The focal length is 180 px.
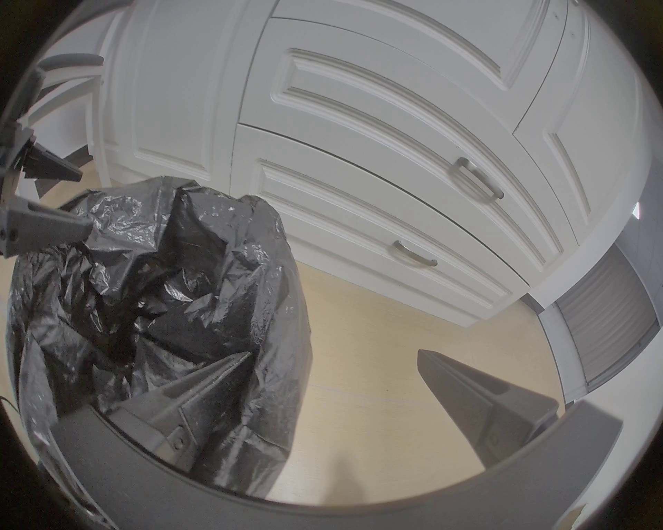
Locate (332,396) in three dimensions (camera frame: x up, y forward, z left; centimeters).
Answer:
(-23.0, 27.2, 0.0)

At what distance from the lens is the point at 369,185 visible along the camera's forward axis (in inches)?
10.86

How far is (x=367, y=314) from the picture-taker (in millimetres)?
418

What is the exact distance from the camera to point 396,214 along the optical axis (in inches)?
11.87

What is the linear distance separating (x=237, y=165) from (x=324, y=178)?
0.551ft

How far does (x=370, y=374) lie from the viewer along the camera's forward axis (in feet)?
1.057

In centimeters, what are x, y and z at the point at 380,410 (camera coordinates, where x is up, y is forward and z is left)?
(-27.6, 27.8, -9.3)

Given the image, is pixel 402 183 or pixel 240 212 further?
pixel 402 183

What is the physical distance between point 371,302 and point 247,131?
0.449 metres

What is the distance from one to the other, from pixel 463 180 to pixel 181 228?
367 mm

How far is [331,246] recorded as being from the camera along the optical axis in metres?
0.378

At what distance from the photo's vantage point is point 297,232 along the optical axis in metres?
0.367

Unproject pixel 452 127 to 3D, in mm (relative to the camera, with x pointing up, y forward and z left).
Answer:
(198, 187, -173)

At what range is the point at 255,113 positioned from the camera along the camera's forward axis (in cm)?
21.7

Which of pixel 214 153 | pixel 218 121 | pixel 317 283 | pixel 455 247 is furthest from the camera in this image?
pixel 317 283

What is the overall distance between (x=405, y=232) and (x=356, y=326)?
22.5 centimetres

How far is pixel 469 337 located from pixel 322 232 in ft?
2.016

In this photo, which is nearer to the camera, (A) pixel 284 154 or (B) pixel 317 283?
(A) pixel 284 154

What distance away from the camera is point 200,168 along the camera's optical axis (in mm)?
294

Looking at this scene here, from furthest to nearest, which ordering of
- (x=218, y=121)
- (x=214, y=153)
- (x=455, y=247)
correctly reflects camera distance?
1. (x=455, y=247)
2. (x=214, y=153)
3. (x=218, y=121)

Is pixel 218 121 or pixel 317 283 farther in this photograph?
pixel 317 283

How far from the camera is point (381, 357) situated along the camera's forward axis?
35.5 cm

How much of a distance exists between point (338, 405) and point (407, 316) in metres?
0.296
